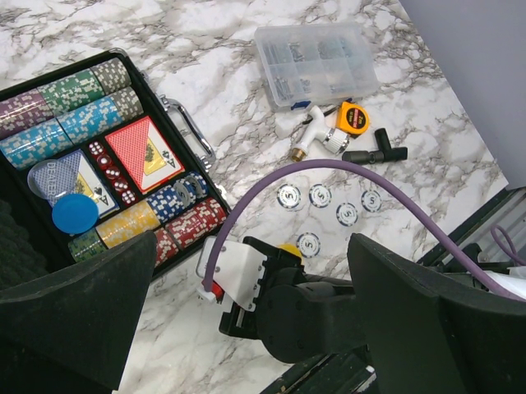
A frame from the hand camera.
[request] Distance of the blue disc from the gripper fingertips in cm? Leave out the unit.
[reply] 32.8
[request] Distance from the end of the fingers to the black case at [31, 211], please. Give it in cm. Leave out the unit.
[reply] 34.3
